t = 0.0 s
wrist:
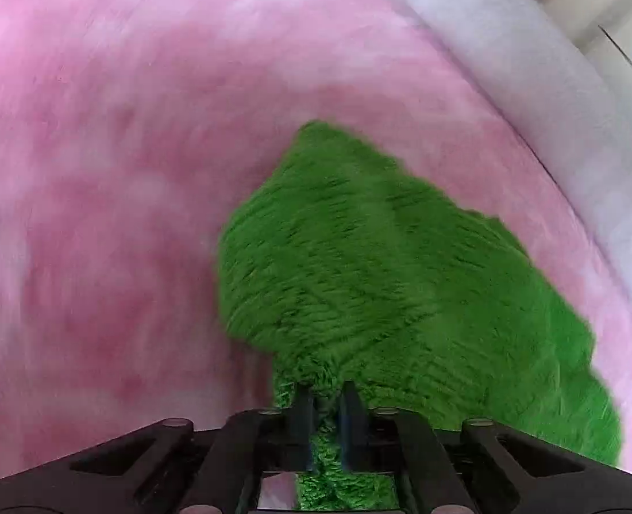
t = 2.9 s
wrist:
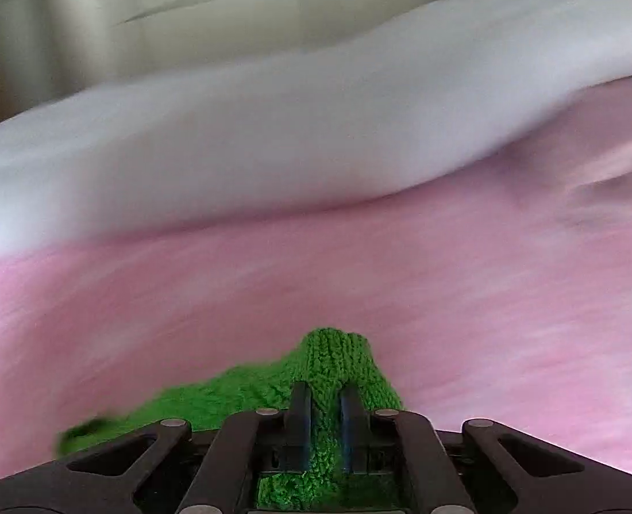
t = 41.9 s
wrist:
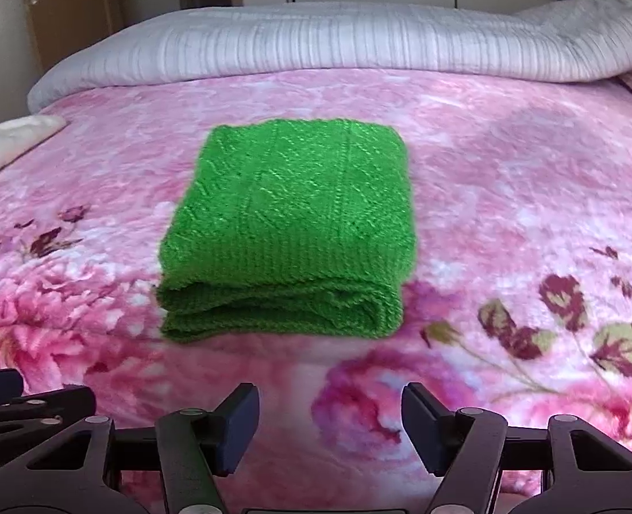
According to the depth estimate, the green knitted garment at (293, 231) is 0.290 metres from the camera.
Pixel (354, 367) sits 0.250 metres from the camera.
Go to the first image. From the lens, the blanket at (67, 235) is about 0.152 metres away.
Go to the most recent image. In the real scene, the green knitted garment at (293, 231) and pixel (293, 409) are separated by 0.118 metres, point to point.
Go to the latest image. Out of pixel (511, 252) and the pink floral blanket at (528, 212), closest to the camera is pixel (511, 252).
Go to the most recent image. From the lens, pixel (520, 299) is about 0.284 metres away.
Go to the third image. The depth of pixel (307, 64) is 0.877 metres.
